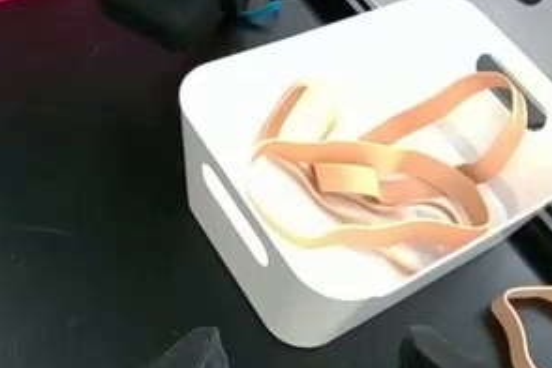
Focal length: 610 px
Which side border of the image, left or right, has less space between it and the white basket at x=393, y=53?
right
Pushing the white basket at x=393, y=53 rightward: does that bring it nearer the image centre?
no
